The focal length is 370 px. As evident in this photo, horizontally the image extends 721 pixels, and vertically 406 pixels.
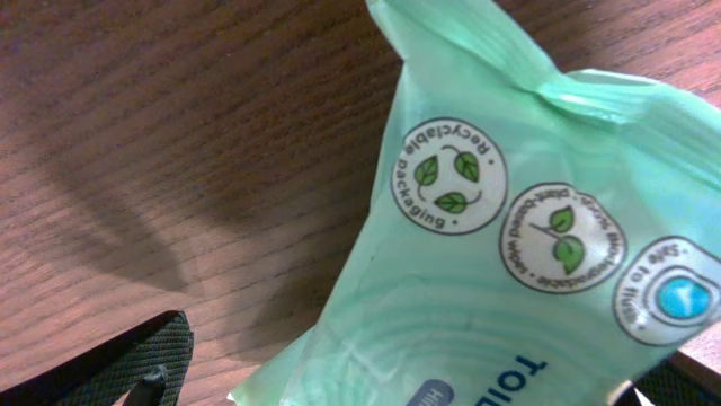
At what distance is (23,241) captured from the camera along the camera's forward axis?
9.8 centimetres

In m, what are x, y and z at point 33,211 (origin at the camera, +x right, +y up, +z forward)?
(-0.085, -0.002, 0.094)

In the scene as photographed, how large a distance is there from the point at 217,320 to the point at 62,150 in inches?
2.38

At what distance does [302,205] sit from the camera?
0.091 meters

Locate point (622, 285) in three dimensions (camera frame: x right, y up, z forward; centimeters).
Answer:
(3.2, -1.0, 4.5)

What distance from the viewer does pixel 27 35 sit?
74 mm

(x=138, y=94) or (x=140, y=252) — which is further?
(x=140, y=252)

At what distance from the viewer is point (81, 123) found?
0.082 m

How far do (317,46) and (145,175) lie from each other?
0.052 metres

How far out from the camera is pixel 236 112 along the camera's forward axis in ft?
0.263

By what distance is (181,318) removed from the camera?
9.4cm

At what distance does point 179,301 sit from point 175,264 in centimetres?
1.4

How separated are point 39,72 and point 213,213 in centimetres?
4.6

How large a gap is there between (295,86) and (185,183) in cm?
3.7

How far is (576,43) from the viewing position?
72mm

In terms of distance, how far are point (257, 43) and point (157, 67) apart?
22 mm

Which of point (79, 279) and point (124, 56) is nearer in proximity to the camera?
point (124, 56)

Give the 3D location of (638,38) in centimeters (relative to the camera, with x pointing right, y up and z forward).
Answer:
(5.4, 3.2, 7.1)

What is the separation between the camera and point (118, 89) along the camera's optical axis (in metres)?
0.079

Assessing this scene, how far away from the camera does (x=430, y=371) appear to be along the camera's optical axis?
0.171 feet
